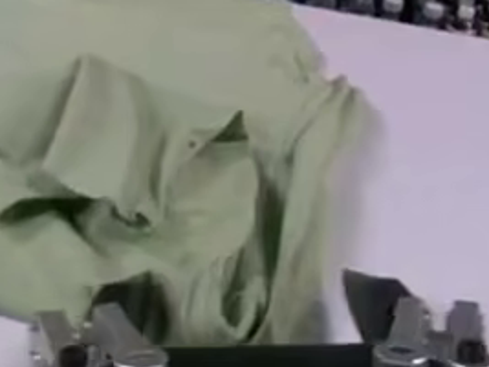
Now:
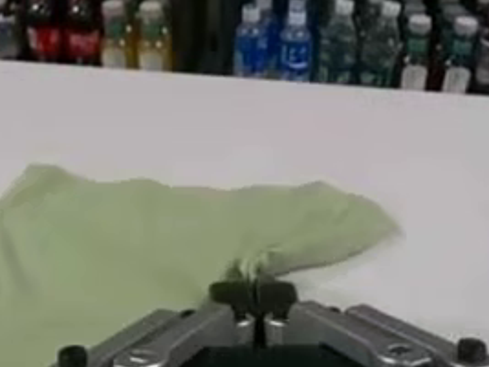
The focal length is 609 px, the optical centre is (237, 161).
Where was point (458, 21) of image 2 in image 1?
[428, 5]
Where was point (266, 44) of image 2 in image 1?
hidden
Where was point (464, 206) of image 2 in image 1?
[334, 71]
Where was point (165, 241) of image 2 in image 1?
[133, 62]
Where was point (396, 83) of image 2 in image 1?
hidden
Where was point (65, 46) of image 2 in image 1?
out of view
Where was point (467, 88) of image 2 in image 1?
hidden
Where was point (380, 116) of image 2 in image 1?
[297, 20]
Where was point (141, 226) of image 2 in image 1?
[119, 54]
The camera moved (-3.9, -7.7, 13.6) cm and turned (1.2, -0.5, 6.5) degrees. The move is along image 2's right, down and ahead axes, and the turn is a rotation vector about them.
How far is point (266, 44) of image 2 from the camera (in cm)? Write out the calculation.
Same point in image 1: hidden, so can't triangulate
Depth by eye ≈ 110.2 cm
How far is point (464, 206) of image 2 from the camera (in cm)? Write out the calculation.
Same point in image 1: (334, 71)
Lens distortion: small
Corrected for the turn = (334, 71) rotated by (-1.2, 0.5, -6.5) degrees = (329, 73)
Parallax in x = 329 − 464 = -135 px
Pixels from centre = 329 − 237 = 92 px
Depth = (focal length × move right − pixels from centre × move ahead) / parallax = (609 × (-3.9) − 92 × 13.6) / (-135) = (-2375.1 − 1251.2) / (-135) = -3626.3 / (-135) = 26.9 cm
